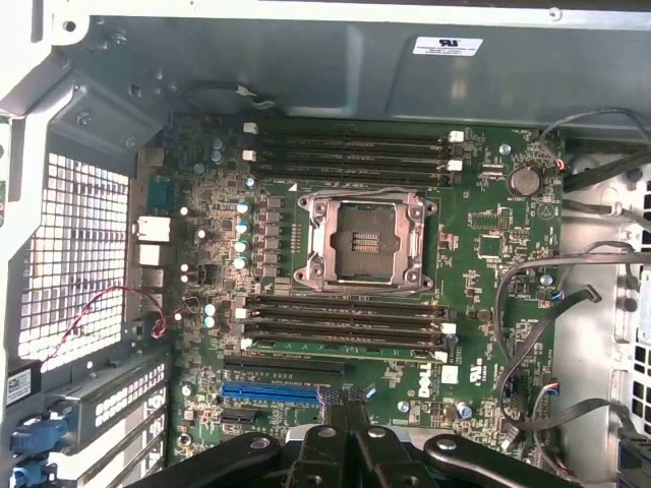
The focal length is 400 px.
The real-world distance between the spot at x=37, y=353 and the spot at x=474, y=37 is approximately 25.5 cm.
The real-world distance between the spot at x=112, y=122 and the spot at x=549, y=61 is approximately 23.1 cm.
The real-world distance between the spot at x=445, y=260 and the spot at x=194, y=38 is approximately 21.7 cm.
Of the spot at x=37, y=353 and the spot at x=234, y=462, the more distant from the viewpoint is the spot at x=37, y=353.
From the lens, the spot at x=112, y=122 is about 21.8 cm away.
